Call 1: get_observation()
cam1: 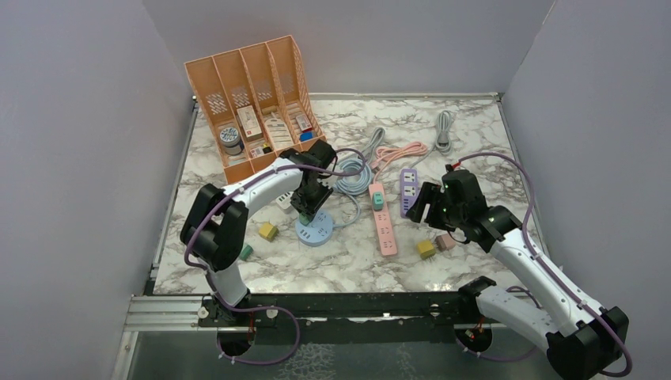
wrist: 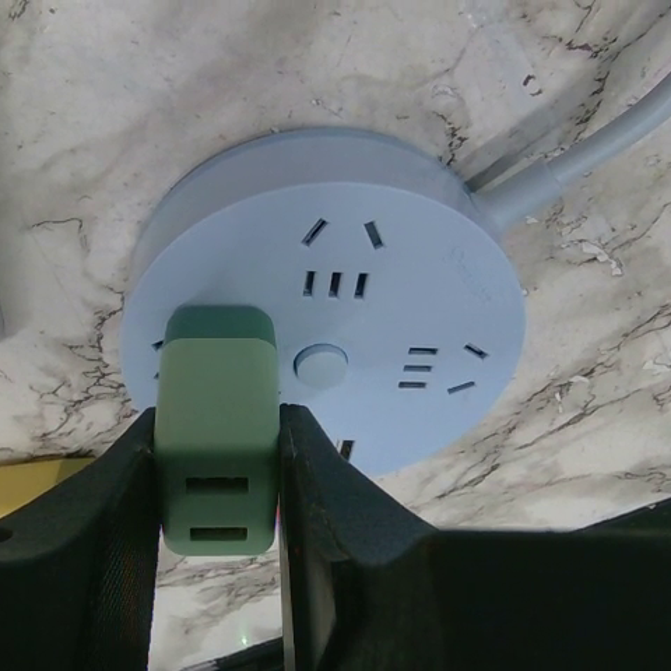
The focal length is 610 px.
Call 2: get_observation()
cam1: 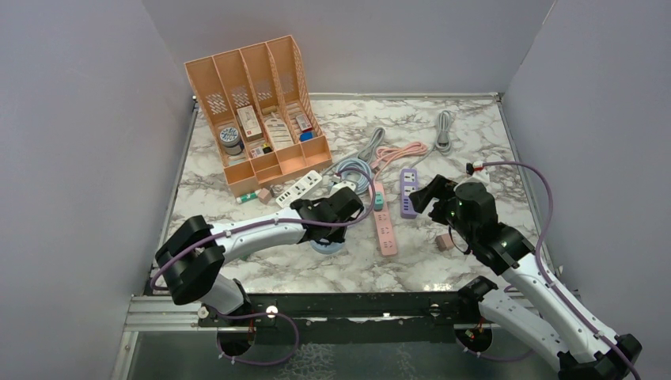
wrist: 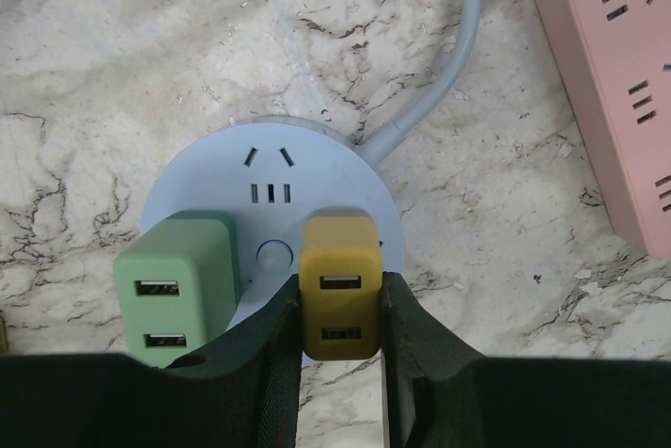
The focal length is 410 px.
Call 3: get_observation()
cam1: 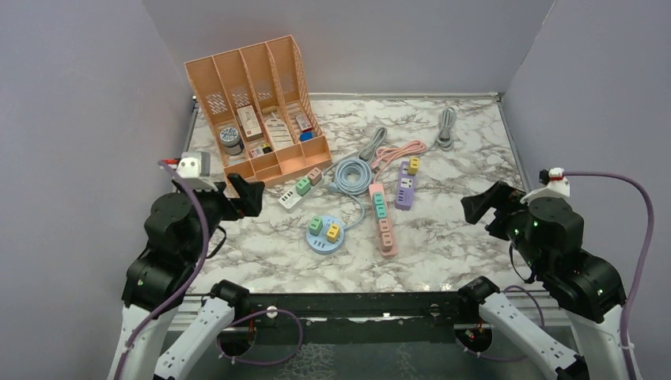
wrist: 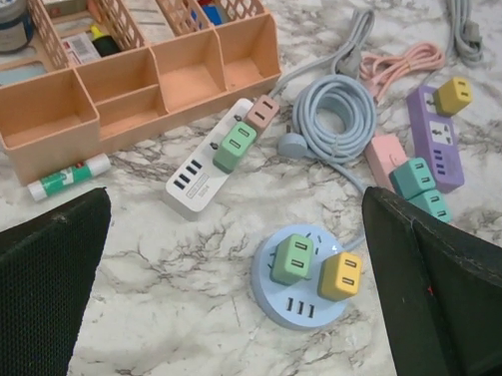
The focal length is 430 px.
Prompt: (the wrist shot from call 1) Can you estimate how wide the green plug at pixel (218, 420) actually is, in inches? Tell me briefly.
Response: Close to 1.0 inches.

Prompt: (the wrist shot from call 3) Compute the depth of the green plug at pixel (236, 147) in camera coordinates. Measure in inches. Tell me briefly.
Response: Around 17.8 inches.

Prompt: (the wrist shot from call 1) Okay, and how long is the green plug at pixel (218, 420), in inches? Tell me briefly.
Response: around 2.2 inches

